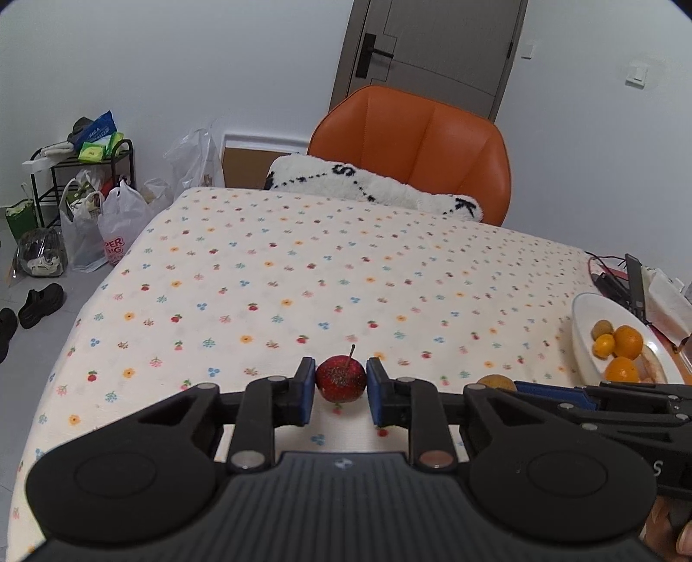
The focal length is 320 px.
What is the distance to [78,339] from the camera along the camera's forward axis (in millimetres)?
162

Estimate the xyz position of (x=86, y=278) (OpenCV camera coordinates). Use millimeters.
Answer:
(-1175, -54, 1126)

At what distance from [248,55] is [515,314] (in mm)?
1525

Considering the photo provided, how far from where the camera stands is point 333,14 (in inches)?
42.10

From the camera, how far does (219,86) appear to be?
1.219 metres

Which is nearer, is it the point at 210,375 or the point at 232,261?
the point at 210,375

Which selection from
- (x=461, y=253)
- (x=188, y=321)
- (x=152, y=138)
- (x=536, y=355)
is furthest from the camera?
(x=152, y=138)

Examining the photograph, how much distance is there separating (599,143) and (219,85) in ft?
5.394

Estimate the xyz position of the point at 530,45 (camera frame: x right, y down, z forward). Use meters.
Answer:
(0.948, -1.249, 1.074)

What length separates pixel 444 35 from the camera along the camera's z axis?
1157 millimetres

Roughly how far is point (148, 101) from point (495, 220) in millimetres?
1605

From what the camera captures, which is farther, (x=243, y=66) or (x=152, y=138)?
(x=152, y=138)

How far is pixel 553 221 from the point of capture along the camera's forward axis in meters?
1.109

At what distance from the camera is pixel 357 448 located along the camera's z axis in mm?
160

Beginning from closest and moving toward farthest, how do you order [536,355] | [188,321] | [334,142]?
[188,321], [536,355], [334,142]

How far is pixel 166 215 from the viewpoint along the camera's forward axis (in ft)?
0.991

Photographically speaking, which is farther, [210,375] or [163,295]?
[163,295]

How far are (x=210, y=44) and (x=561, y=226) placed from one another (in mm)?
1729

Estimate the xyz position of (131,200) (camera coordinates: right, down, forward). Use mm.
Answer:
(-861, -363, 1065)

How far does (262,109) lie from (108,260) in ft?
3.306

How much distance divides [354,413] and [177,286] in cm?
16.1

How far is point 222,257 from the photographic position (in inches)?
10.47

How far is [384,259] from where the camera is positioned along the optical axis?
0.317 meters
